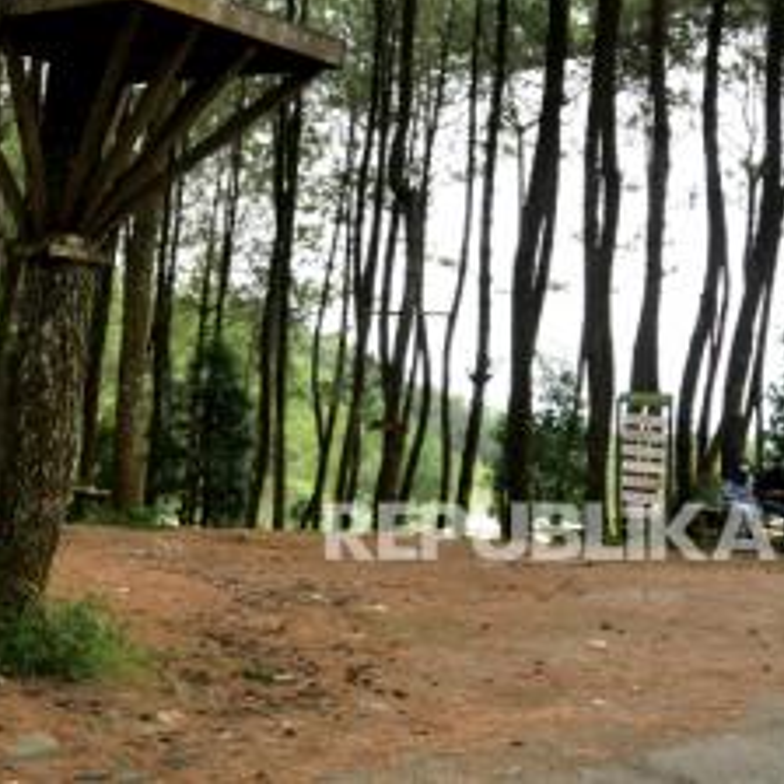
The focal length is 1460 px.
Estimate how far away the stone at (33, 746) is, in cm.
629.1
